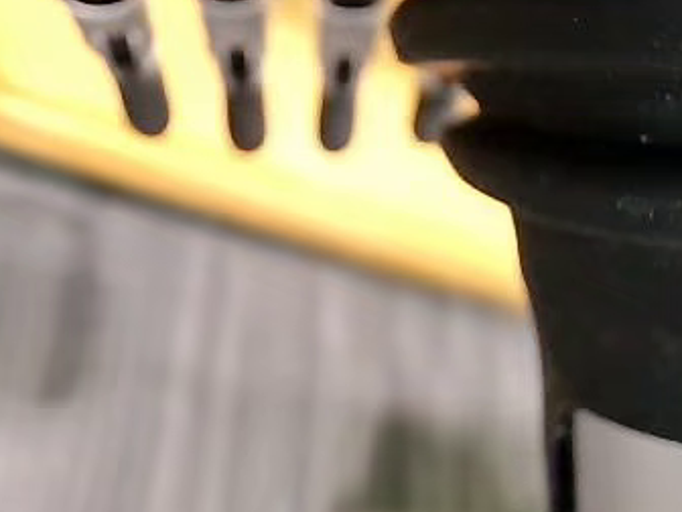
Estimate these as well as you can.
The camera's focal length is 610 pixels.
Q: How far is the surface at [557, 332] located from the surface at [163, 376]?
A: Approximately 20.4 in.
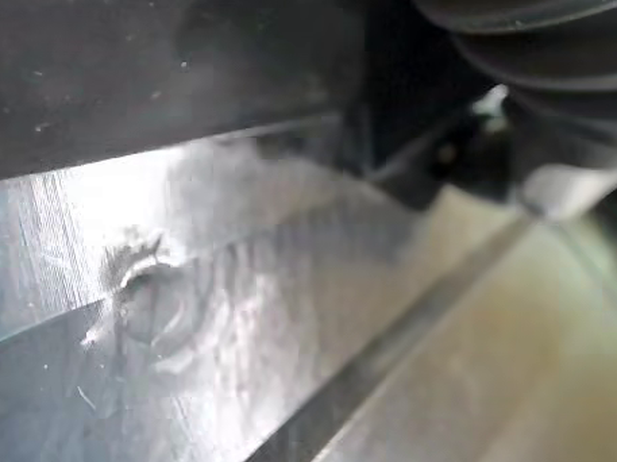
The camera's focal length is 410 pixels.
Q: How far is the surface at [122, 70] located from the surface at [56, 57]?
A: Approximately 0.6 in.
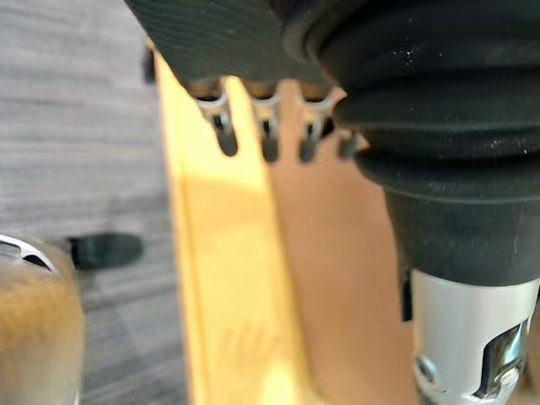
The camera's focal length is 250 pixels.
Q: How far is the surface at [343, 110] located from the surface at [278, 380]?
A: Approximately 16.8 in.
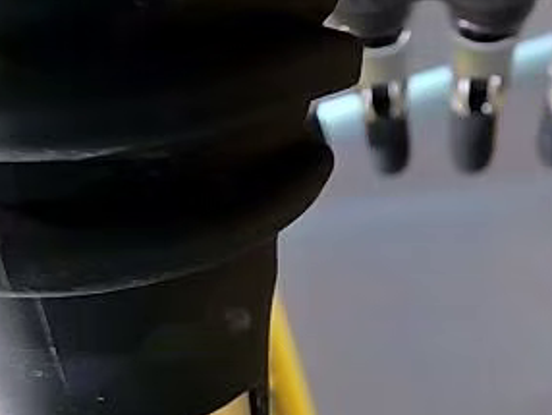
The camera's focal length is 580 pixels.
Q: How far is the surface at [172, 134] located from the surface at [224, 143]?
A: Approximately 0.3 in.
